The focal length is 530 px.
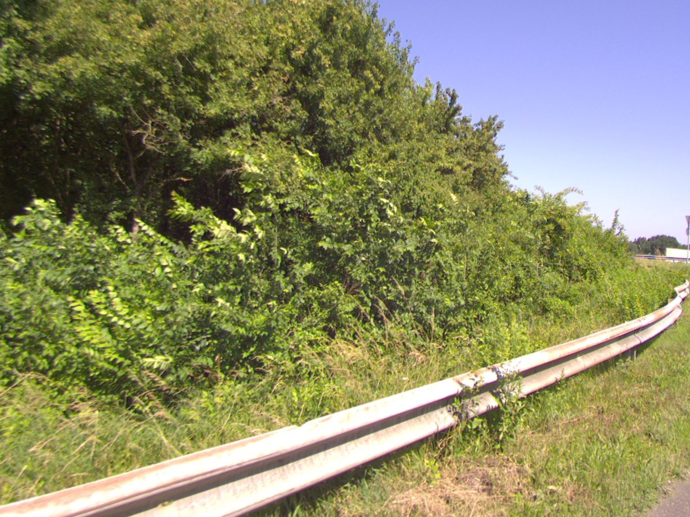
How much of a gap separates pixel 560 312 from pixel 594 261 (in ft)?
19.8

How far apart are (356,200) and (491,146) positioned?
57.3ft

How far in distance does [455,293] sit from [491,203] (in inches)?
447

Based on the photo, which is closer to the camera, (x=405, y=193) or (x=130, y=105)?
(x=130, y=105)

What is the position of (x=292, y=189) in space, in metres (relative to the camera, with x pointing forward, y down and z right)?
(7.74, -0.97, -0.74)

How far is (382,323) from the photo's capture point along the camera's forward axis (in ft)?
24.4

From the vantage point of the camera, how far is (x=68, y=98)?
7960mm

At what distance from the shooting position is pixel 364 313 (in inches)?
277

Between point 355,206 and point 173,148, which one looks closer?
point 355,206

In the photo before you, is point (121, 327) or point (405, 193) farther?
point (405, 193)

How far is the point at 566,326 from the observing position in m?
9.37

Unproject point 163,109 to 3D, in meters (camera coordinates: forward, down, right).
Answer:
(8.28, -2.19, -2.74)

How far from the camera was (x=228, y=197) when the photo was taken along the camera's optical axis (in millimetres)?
11039

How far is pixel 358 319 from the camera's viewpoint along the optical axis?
675 cm

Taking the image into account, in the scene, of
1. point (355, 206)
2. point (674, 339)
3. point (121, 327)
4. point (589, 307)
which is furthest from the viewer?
point (589, 307)

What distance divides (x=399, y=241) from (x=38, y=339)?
4.02 metres

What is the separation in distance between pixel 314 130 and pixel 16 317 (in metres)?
6.74

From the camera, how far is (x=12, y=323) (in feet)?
16.3

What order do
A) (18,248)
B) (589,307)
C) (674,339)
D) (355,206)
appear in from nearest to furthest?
(18,248) < (355,206) < (674,339) < (589,307)

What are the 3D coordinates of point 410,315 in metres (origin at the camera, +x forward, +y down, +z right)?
(7.45, 0.77, 0.94)

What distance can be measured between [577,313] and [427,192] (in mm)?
3987

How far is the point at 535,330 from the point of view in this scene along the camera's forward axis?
919 centimetres

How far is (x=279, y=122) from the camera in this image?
9517 millimetres
